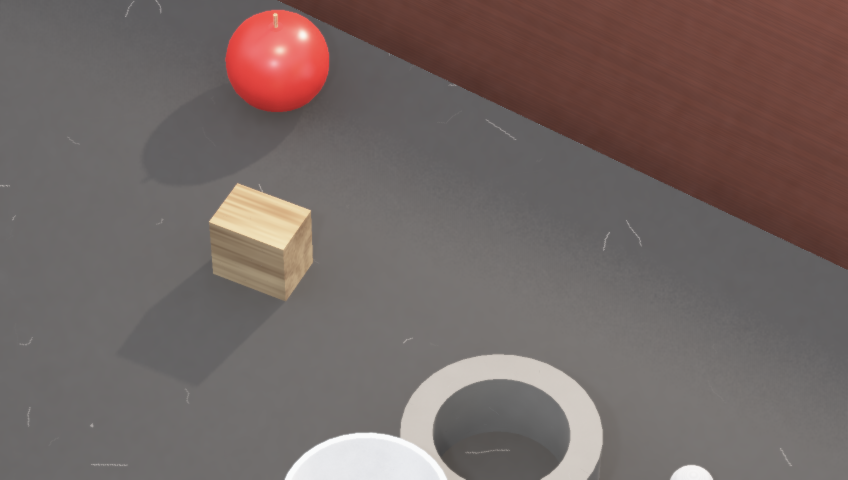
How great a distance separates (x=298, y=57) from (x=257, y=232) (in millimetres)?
143

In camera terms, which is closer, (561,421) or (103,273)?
(561,421)

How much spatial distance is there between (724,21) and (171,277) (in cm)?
62.9

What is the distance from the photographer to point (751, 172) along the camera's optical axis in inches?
84.70

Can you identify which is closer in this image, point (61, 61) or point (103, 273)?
point (103, 273)

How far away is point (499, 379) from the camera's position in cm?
148.5

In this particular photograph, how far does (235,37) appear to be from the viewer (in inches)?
65.54

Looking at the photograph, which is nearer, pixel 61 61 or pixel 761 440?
pixel 761 440

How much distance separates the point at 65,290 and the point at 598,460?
352 mm

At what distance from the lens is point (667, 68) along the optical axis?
83.84 inches

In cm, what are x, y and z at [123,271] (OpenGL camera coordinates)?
(-18.1, -1.9, -160.0)

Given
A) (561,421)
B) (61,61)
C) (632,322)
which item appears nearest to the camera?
(561,421)

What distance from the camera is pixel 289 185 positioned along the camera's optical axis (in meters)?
1.65

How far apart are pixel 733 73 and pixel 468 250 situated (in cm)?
54.0

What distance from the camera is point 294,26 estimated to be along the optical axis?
65.29 inches

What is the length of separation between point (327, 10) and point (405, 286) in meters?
0.78

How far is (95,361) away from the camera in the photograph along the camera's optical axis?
155.3cm

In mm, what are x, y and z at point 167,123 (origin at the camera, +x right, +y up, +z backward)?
(-163, 74, -1683)

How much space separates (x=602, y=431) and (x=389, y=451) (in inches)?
5.15

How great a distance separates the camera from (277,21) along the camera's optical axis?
1.65 m

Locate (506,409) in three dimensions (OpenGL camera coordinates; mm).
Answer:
(47, -96, -1505)

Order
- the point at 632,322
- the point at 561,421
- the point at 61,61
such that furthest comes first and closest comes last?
the point at 61,61
the point at 632,322
the point at 561,421

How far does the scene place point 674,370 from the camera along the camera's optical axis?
155.1 centimetres
